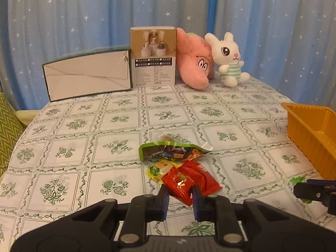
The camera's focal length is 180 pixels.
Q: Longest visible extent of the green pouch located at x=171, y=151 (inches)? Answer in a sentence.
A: The overall length of the green pouch located at x=171, y=151 works out to 4.0 in.
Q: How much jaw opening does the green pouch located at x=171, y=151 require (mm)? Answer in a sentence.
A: From the image, the width of the green pouch located at x=171, y=151 is estimated at 28 mm.
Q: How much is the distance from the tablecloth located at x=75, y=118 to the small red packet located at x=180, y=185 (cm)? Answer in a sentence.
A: distance from the tablecloth located at x=75, y=118 to the small red packet located at x=180, y=185 is roughly 33.3 cm
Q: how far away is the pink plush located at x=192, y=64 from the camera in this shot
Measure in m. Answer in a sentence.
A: The camera is separated from the pink plush located at x=192, y=64 by 0.496 m.
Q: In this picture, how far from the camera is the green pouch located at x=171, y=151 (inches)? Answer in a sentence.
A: The distance from the camera to the green pouch located at x=171, y=151 is 10.0 in.
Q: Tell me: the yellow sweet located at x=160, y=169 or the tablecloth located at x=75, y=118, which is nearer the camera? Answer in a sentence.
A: Between the yellow sweet located at x=160, y=169 and the tablecloth located at x=75, y=118, the lens is nearest to the yellow sweet.
